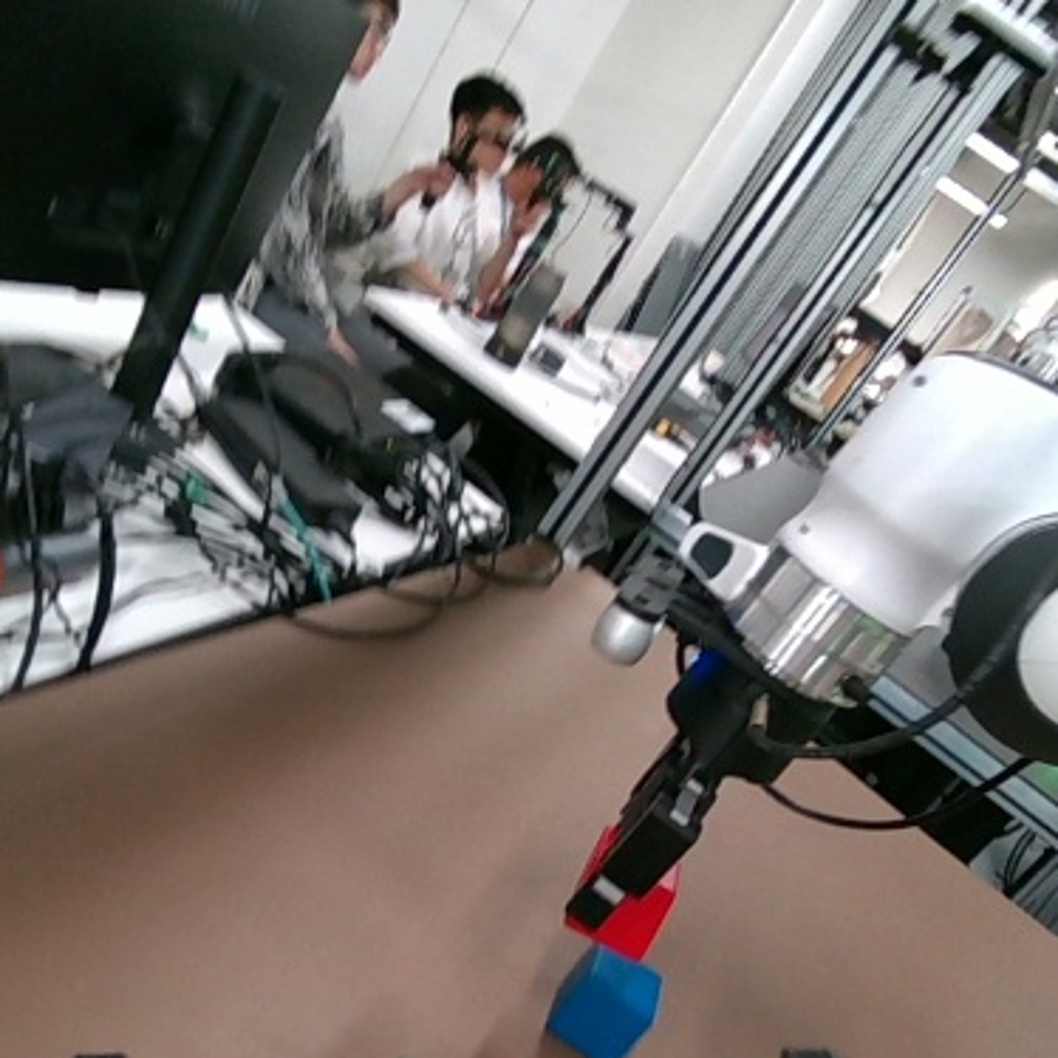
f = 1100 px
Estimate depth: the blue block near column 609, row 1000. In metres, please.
0.629
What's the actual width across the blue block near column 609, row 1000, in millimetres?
56
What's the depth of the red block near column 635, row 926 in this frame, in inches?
25.0
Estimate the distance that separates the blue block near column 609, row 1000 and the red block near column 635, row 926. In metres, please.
0.044
